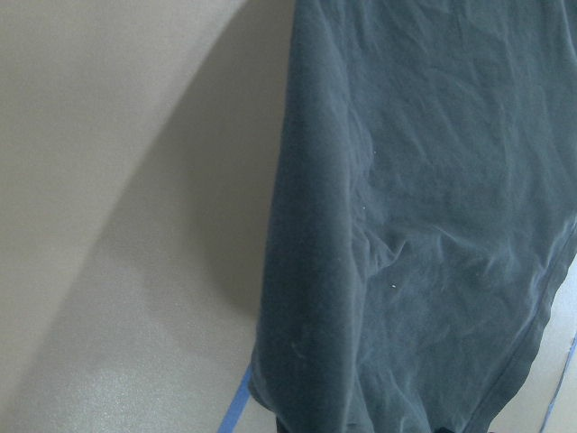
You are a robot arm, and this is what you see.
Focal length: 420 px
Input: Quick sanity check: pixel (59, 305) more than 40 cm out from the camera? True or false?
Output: false
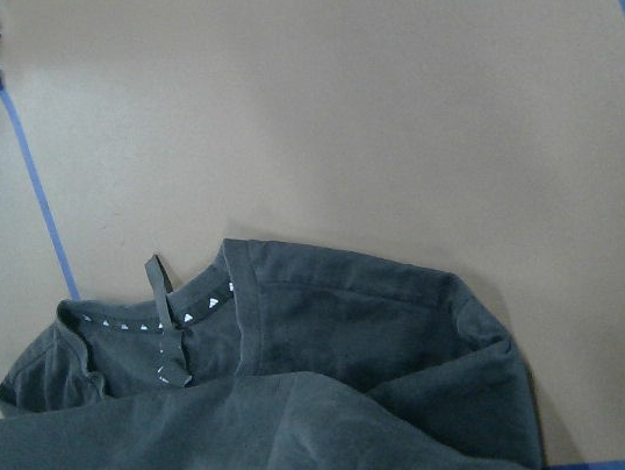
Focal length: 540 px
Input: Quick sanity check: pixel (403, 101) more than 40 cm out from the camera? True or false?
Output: false
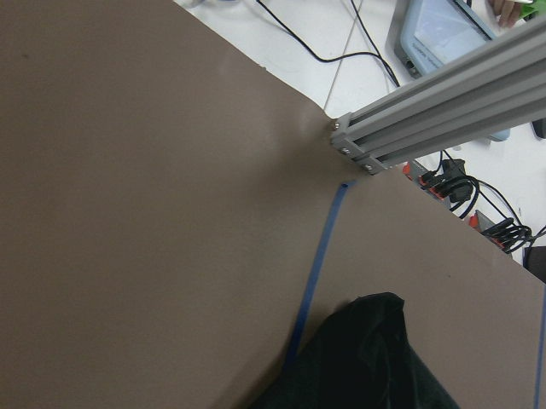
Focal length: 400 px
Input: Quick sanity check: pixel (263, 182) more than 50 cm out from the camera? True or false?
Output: false
